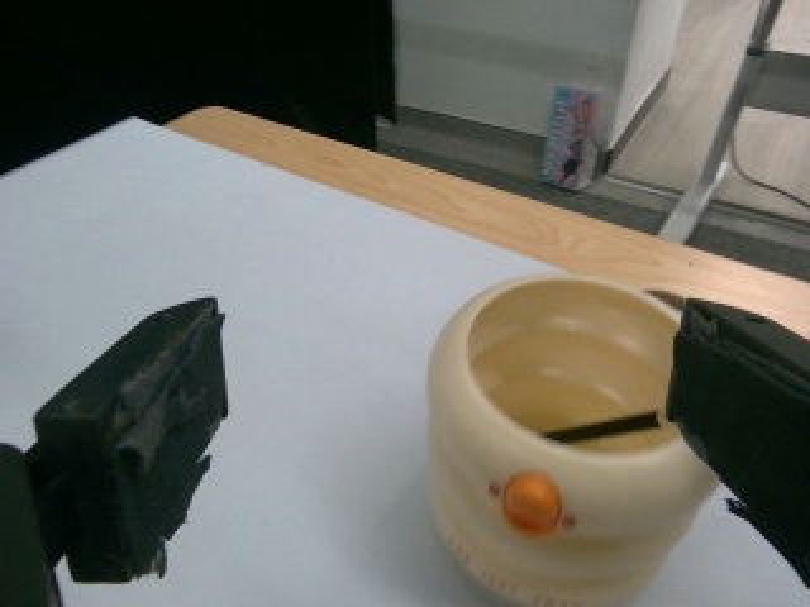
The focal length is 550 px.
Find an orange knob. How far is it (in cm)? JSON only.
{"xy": [532, 502], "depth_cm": 15.5}
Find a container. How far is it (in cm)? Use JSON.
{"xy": [565, 504], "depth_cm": 15.4}
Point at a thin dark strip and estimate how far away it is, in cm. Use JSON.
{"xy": [601, 426], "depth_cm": 24.0}
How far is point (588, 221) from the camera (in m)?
0.44
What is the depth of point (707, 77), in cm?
219.3
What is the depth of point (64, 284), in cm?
38.0
